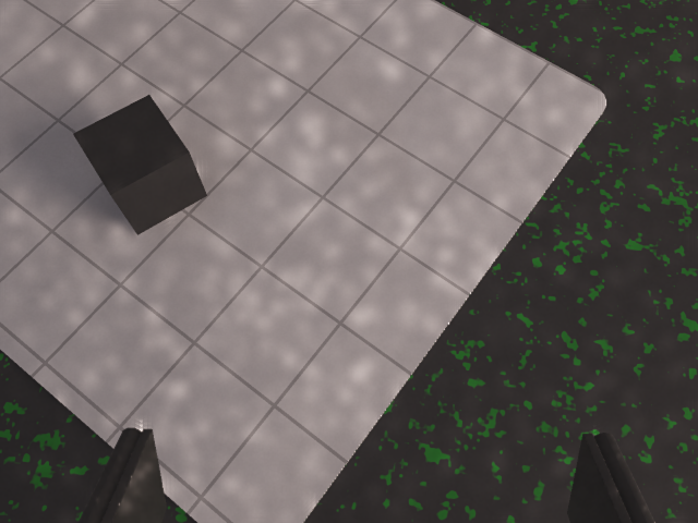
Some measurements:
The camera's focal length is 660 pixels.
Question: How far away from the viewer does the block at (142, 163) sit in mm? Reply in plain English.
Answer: The block at (142, 163) has a depth from the camera of 228 millimeters.

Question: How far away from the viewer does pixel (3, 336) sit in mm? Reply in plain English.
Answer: Pixel (3, 336) has a depth from the camera of 235 millimeters.

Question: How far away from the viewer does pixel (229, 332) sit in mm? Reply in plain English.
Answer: Pixel (229, 332) has a depth from the camera of 234 millimeters.

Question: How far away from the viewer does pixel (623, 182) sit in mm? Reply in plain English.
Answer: Pixel (623, 182) has a depth from the camera of 260 millimeters.

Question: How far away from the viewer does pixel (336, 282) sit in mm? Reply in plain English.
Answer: Pixel (336, 282) has a depth from the camera of 242 millimeters.

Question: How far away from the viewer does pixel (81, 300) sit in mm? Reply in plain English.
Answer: Pixel (81, 300) has a depth from the camera of 240 millimeters.

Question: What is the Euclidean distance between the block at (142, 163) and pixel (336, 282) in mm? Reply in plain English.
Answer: A string stretched from the block at (142, 163) to pixel (336, 282) would measure 80 millimeters.

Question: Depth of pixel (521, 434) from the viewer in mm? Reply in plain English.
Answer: The range from the camera to pixel (521, 434) is 221 millimeters.

